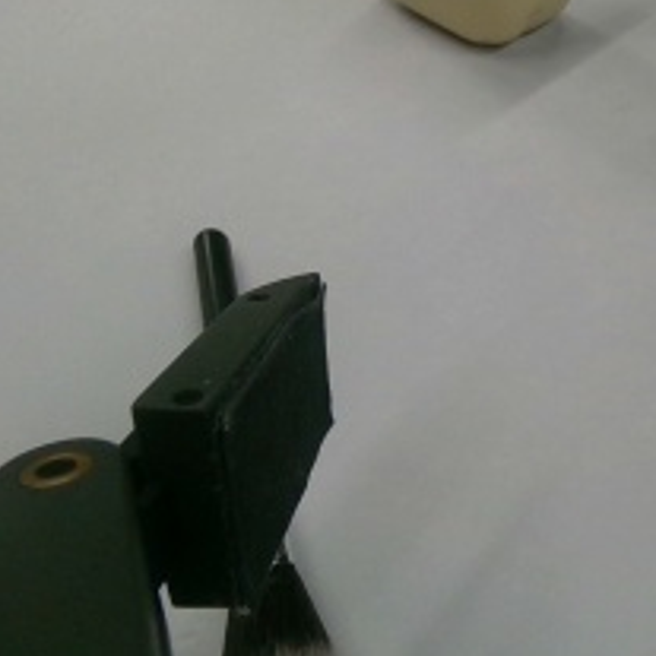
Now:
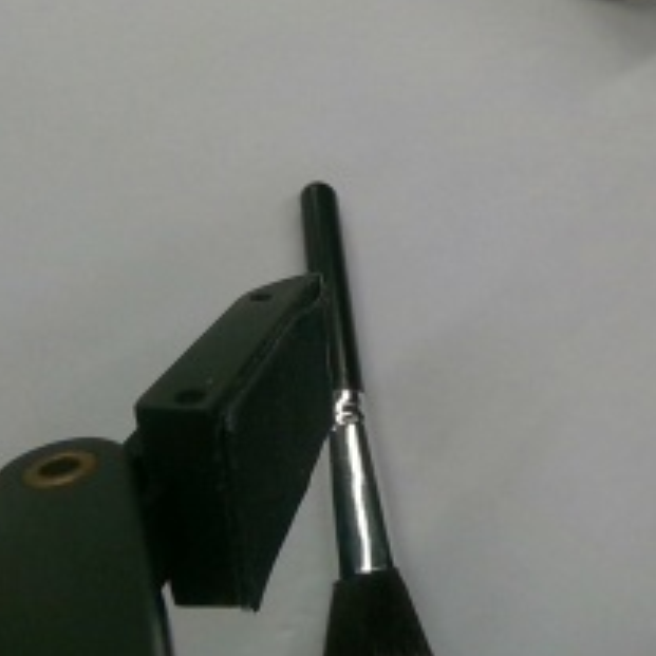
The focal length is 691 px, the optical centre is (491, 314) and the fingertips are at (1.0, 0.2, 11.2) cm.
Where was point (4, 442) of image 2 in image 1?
out of view
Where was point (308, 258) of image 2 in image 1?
[202, 298]
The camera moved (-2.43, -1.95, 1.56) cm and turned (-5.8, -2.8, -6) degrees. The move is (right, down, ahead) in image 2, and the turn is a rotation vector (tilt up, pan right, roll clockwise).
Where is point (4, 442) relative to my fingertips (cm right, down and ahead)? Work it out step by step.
Match in image 1: out of view, so can't triangulate
Depth by eye: about 16.7 cm
Right of the camera = (x - centre x) * depth / focal length = (4 - 491) * 16.7 / 691 = -11.8 cm
Down from the camera = (y - centre y) * depth / focal length = (442 - 314) * 16.7 / 691 = 3.1 cm
Offset = (right, down, depth) - fingertips = (-11.8, 3.1, 16.7) - (1.0, 0.2, 11.2) = (-12.8, 2.9, 5.5) cm
Between the fingers? no
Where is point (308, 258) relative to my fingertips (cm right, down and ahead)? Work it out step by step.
Match in image 1: (202, 298)
Lens distortion: small
Without the rotation = (202, 298) rotated by (5.8, 2.8, 6) degrees = (245, 200)
Disparity in x = 245 - 308 = -63 px
Pixels from centre = 245 - 491 = -246 px
Depth = (focal length * move right - pixels from centre * move ahead) / disparity = (691 * (-2.43) - (-246) * 1.56) / (-63) = (-1679.13 - (-383.76)) / (-63) = -1295.37 / (-63) = 20.6 cm
Right of the camera = (x - centre x) * depth / focal length = (308 - 491) * 20.6 / 691 = -5.5 cm
Down from the camera = (y - centre y) * depth / focal length = (258 - 314) * 20.6 / 691 = -1.7 cm
Offset = (right, down, depth) - fingertips = (-5.5, -1.7, 20.6) - (1.0, 0.2, 11.2) = (-6.5, -1.9, 9.4) cm
Between the fingers? no
